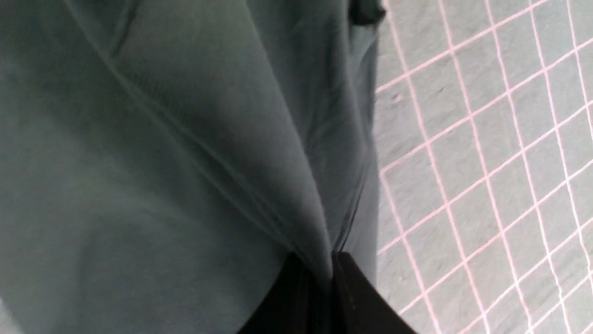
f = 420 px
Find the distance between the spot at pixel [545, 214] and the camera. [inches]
14 in

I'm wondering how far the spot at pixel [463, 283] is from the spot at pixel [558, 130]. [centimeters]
15 cm

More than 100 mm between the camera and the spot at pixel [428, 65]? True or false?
True

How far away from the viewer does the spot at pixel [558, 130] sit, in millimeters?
339 mm

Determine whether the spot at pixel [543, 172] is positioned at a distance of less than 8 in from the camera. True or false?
False

